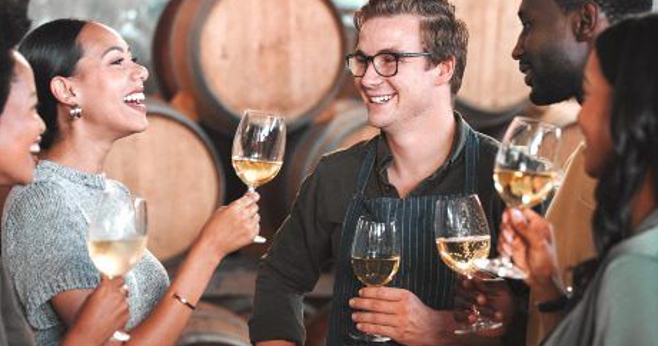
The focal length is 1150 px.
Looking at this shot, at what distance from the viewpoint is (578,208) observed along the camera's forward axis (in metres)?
2.39

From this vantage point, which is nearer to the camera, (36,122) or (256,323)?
(36,122)

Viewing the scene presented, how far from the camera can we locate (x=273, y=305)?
279cm

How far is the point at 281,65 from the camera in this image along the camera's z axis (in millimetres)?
4829

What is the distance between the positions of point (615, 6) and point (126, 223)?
3.99 ft

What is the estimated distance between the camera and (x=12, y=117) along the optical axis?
200cm

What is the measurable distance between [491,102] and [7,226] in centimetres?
281

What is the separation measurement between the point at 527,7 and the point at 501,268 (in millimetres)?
746

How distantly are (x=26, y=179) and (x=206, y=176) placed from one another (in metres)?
2.62

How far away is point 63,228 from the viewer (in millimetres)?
2394

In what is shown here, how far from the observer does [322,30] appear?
488 centimetres

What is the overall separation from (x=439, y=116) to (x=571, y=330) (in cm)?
109

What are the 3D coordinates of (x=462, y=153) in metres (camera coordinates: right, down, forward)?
(0.32, -0.05, 2.73)

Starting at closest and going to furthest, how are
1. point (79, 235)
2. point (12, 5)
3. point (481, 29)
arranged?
point (12, 5)
point (79, 235)
point (481, 29)

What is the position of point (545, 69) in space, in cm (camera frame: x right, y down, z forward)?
(48, -23, 254)

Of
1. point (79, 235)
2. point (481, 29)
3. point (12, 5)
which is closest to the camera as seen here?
point (12, 5)

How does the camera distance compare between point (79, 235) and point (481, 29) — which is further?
point (481, 29)

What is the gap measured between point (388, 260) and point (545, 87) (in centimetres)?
53

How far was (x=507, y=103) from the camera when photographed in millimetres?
4914

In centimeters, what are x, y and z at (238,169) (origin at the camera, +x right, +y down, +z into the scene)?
(-21, -1, 266)

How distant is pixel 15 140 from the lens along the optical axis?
200cm

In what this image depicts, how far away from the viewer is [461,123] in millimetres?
2772

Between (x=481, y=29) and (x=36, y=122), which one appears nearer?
(x=36, y=122)
